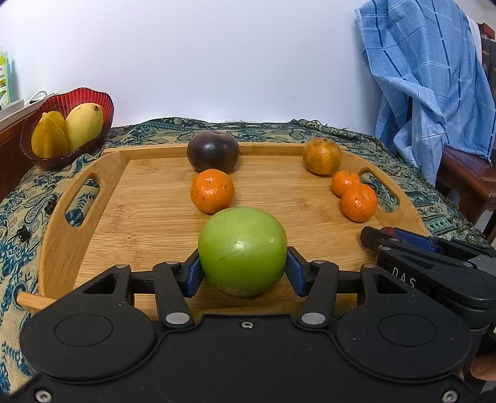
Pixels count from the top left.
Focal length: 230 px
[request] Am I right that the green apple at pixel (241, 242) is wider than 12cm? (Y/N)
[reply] N
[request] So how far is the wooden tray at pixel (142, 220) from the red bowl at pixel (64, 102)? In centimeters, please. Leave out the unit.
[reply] 43.7
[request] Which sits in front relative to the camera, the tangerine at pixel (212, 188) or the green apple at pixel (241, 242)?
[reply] green apple
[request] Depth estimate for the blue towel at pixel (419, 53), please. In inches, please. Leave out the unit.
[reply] 16.2
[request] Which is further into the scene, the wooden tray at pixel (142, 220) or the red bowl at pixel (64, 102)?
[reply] red bowl
